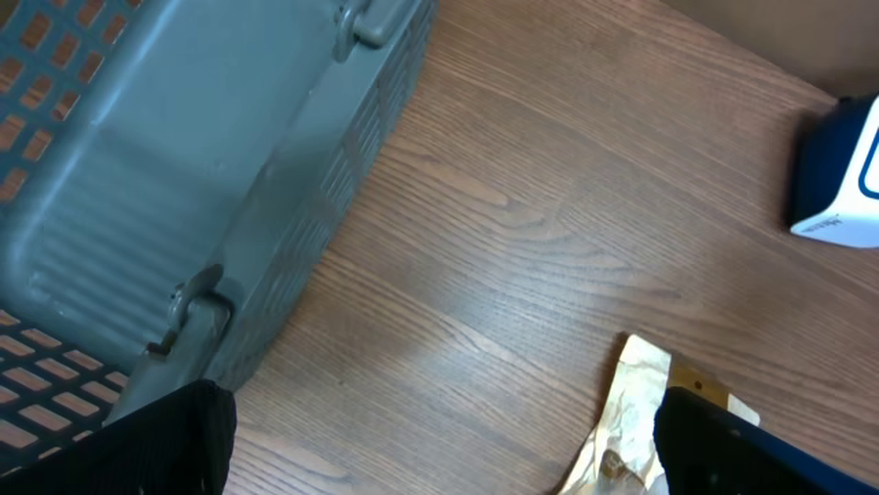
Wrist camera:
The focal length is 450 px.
To aim the arm at the grey basket seen at column 199, row 112, jog it 21.6 cm to the left and 0.7 cm up.
Measured along the approach axis, the fingertips are short of the grey basket seen at column 199, row 112 by 33.7 cm.
